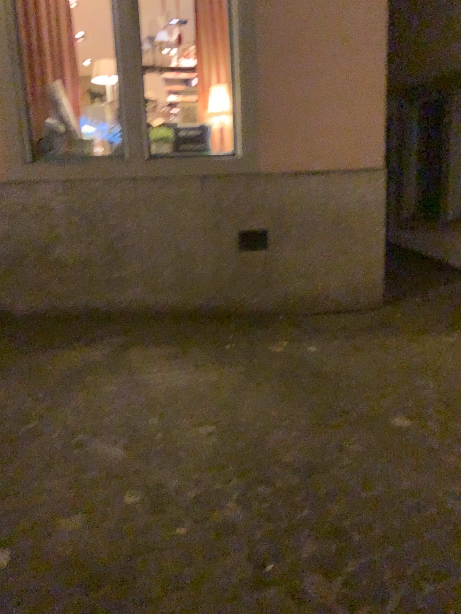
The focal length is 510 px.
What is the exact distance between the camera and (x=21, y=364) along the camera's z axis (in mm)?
3764

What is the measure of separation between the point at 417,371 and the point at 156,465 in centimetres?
210

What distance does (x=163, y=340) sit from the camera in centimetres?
434

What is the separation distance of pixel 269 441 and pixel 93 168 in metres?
3.12

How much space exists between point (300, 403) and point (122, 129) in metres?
3.04

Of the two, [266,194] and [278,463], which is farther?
[266,194]

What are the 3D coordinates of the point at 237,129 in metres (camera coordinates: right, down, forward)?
(0.08, -1.63, 4.88)

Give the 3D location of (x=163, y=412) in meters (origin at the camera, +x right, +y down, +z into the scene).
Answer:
(-0.39, 0.66, 3.01)

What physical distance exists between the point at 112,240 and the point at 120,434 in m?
2.42

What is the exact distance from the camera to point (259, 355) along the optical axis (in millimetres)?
4039

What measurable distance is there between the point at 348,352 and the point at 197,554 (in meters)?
2.52

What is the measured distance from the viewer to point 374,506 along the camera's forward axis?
2205 millimetres

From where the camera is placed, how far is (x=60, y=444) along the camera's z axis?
104 inches

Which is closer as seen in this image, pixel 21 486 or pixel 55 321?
pixel 21 486

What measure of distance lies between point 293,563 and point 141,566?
0.55m

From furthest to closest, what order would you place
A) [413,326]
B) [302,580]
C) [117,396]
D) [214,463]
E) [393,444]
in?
[413,326] > [117,396] > [393,444] > [214,463] > [302,580]

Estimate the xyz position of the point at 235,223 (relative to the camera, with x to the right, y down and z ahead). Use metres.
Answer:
(0.06, -0.75, 4.96)

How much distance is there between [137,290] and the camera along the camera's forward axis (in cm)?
487

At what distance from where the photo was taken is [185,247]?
4891 millimetres

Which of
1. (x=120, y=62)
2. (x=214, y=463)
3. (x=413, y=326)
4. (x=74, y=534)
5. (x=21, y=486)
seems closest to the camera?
(x=74, y=534)

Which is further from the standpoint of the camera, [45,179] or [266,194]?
[266,194]

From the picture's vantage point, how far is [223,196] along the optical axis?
16.0 ft

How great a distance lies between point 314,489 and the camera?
91.3 inches
